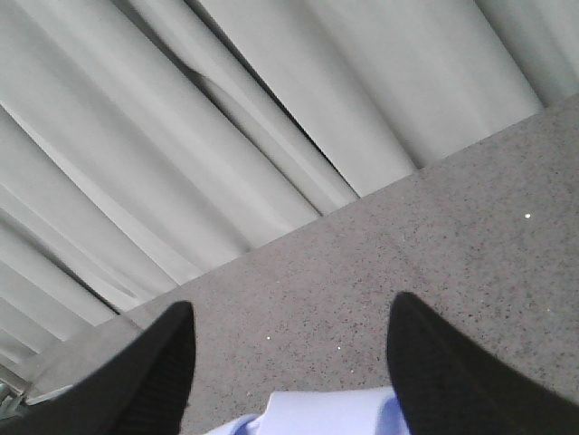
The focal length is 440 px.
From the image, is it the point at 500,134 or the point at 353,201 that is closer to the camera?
the point at 500,134

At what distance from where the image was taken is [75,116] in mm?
704

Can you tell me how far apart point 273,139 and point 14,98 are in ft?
1.34

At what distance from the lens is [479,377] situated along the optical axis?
75 mm

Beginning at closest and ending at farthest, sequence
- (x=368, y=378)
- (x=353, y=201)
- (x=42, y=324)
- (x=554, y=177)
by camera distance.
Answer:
(x=368, y=378)
(x=554, y=177)
(x=353, y=201)
(x=42, y=324)

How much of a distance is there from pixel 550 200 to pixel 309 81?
31.6 cm

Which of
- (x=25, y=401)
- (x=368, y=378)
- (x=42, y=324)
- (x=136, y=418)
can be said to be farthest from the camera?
(x=42, y=324)

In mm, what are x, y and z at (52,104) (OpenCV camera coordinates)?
(-373, -160, 694)

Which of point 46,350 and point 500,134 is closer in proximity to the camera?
point 500,134

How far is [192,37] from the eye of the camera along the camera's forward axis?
59.3 cm

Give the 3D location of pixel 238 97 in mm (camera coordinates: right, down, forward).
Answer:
(-77, -155, 622)

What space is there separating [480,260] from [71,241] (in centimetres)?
75.5

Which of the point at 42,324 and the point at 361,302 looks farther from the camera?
the point at 42,324

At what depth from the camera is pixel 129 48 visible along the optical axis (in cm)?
62.6

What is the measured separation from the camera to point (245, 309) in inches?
25.82

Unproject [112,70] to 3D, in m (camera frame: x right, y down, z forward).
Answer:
(-0.263, -0.201, 0.651)

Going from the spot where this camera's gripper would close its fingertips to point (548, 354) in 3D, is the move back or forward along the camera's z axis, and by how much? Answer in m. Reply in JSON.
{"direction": "forward", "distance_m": 0.198}

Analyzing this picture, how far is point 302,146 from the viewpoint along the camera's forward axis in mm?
647

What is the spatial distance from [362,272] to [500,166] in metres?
0.20

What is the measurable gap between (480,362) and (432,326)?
0.046 feet

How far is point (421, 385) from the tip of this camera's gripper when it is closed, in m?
0.04

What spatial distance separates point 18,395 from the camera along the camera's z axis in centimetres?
101.2

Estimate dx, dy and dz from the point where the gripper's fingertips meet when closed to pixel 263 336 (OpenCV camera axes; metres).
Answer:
(-0.038, 0.133, 0.454)

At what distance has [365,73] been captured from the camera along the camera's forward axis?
589 mm

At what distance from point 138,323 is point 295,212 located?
1.398 feet

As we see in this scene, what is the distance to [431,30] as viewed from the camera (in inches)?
20.16

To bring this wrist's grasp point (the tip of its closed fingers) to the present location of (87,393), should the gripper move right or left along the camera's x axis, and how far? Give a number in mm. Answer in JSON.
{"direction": "left", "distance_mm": 34}
